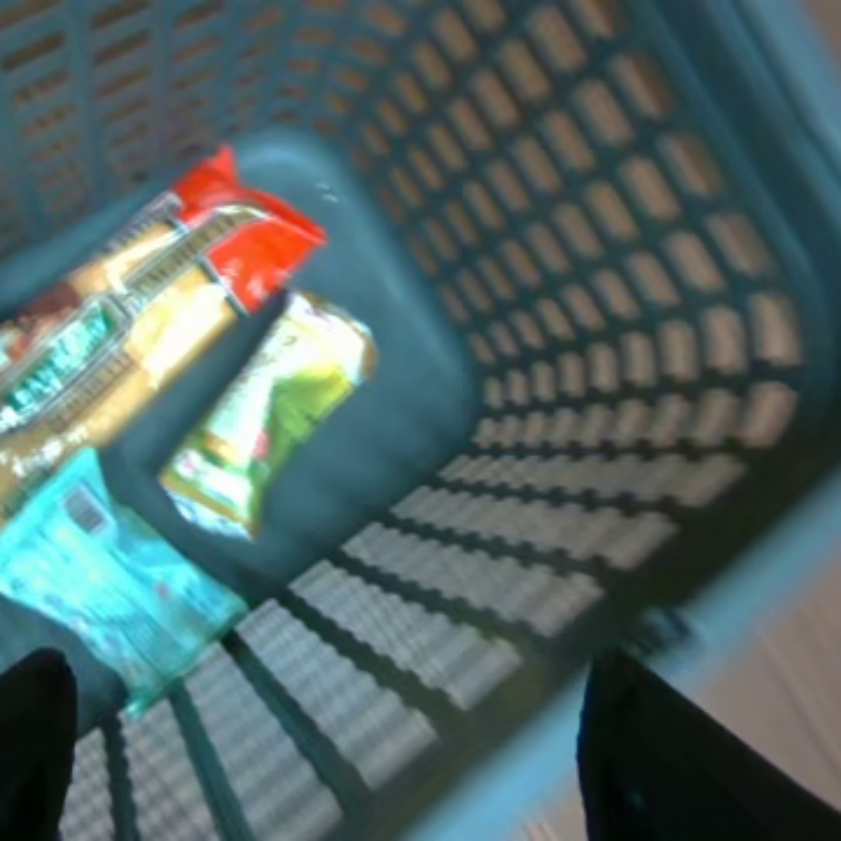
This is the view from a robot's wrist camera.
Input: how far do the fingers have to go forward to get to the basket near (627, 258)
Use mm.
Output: 255
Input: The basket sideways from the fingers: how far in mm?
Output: right: 134
